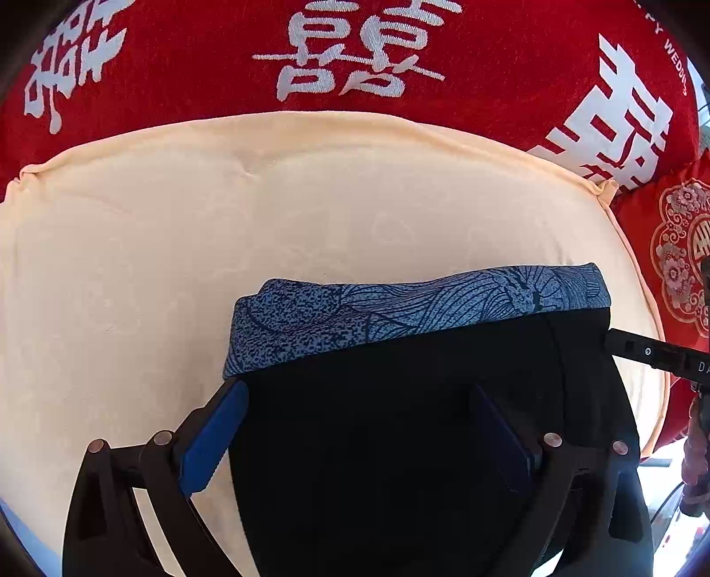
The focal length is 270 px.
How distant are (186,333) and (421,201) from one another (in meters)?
0.207

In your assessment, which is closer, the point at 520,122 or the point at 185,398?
the point at 185,398

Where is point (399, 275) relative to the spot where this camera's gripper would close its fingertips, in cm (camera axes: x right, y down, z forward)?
(3.1, -5.3, 6.5)

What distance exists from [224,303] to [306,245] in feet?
0.233

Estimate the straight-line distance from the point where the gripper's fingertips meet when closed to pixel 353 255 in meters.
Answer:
0.093

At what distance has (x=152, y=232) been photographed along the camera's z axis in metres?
0.160

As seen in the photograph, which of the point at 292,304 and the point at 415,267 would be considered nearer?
the point at 292,304

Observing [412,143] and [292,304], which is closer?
[292,304]

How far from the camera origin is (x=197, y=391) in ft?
0.492

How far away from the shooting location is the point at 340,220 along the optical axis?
0.649 ft

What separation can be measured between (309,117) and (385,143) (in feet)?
0.233

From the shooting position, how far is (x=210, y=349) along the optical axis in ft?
0.525

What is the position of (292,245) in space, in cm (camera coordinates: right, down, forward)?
(-4.6, -4.0, 18.9)

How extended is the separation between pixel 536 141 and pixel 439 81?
0.582 feet

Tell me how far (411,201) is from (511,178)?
0.142 m

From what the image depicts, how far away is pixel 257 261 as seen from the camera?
183 mm

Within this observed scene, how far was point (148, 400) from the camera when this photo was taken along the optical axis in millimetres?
134

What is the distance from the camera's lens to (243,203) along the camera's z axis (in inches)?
7.47

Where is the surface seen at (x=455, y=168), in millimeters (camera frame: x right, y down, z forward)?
(95, -127, 228)

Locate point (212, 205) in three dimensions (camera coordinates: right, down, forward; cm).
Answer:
(-11.3, -7.4, 18.2)

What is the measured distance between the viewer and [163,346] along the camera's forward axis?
0.487ft

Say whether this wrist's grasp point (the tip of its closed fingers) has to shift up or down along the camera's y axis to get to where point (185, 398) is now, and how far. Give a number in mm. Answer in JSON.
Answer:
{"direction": "down", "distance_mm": 29}

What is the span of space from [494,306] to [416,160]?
16.1 cm

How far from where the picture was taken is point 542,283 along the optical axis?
0.139 m

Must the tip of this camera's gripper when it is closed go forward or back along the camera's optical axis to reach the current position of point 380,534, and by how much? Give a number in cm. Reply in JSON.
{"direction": "back", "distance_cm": 4.1}
